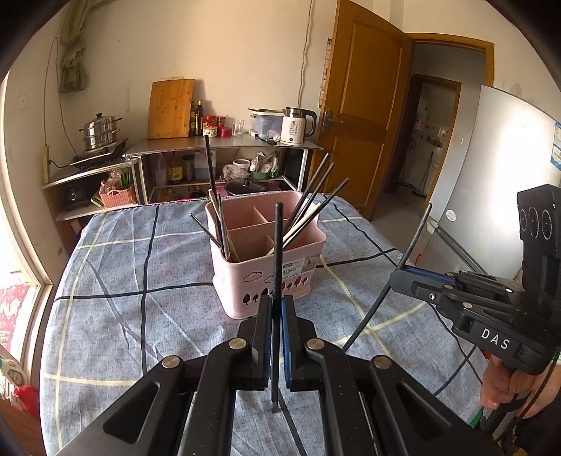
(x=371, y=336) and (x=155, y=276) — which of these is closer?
(x=371, y=336)

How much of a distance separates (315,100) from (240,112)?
24.93 inches

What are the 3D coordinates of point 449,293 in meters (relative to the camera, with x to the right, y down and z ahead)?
(0.113, 0.031, 0.106)

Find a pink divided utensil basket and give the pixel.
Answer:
[270, 277]

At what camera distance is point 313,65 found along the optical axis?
1264mm

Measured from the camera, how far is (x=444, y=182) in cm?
204.0

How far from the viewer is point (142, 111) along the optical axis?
1090 millimetres

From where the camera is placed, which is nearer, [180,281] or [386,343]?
[386,343]

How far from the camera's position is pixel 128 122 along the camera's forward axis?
1087mm

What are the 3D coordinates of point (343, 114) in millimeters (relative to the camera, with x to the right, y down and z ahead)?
(461, -921, 1268)

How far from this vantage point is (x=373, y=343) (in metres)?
0.28

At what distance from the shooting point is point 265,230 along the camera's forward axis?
28.8cm

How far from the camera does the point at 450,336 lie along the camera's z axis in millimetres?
281

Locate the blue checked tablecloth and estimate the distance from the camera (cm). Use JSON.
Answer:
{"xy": [140, 316], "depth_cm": 26.5}

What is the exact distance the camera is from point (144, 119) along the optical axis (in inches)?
44.49

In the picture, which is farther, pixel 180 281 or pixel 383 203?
pixel 383 203

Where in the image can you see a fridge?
(498, 182)

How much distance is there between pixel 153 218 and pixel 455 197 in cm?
116.1

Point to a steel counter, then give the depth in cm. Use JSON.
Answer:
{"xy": [224, 144], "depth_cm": 113.7}

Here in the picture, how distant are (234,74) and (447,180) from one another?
2612 millimetres

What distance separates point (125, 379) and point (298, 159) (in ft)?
5.03

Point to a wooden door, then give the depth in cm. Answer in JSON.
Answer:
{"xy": [365, 116], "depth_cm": 131.6}

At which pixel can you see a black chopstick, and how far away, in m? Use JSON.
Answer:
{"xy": [278, 253], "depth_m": 0.117}
